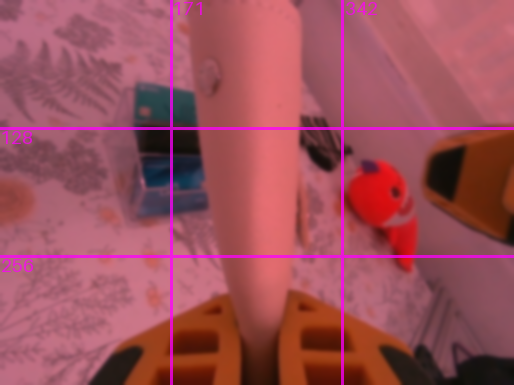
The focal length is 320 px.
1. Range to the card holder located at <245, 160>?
The distance between the lens and the card holder located at <245, 160> is 6.0 cm.
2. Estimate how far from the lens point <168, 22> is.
The distance between the lens and point <168, 22> is 50.0 cm.
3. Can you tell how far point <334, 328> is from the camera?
Along the camera's viewing axis, point <334, 328> is 7.0 cm out.
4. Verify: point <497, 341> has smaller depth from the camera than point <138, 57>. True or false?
False.
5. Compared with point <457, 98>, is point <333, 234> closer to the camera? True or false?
True.
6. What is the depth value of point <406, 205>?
Relative to the camera, point <406, 205> sits at a depth of 54.8 cm.
